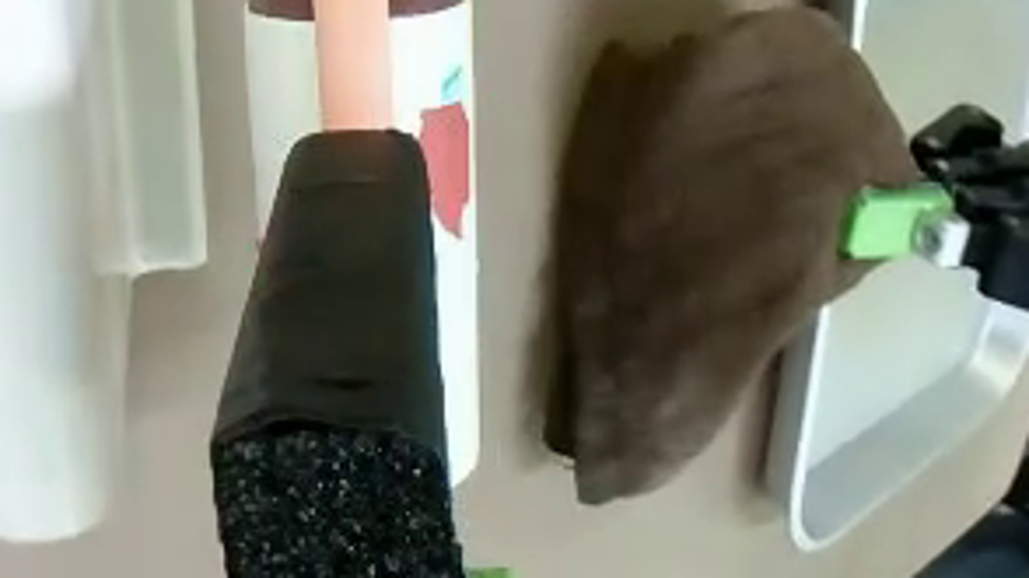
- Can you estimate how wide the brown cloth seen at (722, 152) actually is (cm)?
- Around 9.7 cm across.
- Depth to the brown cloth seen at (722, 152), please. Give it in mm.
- That's 378 mm.
